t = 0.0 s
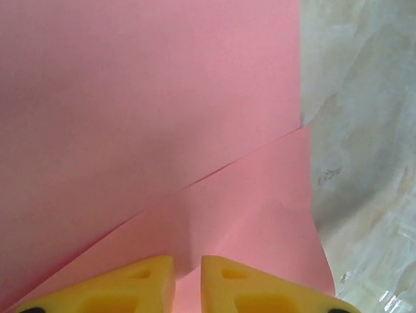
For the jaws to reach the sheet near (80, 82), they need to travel 0.019m to the left, 0.053m up and 0.008m back.
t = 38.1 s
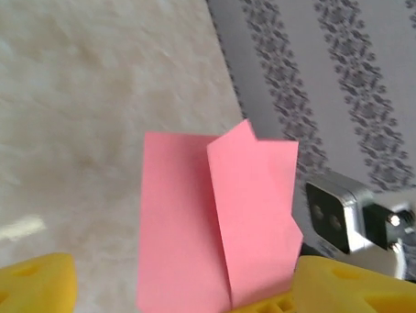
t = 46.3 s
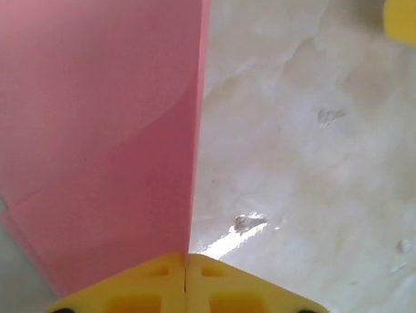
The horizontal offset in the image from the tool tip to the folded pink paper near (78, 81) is 0.032m to the left.
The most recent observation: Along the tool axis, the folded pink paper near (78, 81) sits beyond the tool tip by 0.035m.
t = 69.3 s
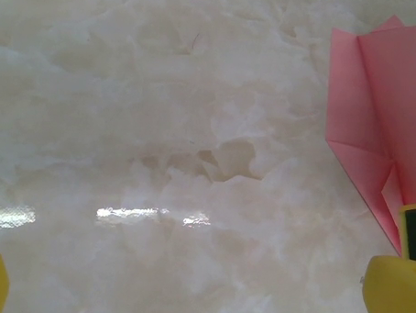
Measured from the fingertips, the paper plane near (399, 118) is 0.236m away.
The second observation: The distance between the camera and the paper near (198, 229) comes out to 0.191m.
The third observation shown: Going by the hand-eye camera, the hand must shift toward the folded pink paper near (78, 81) up.
